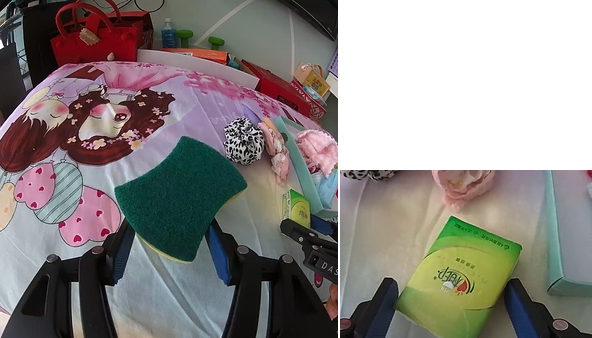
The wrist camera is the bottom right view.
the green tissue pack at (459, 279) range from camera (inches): 4.2
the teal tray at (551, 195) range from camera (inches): 4.7
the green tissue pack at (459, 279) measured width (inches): 1.7
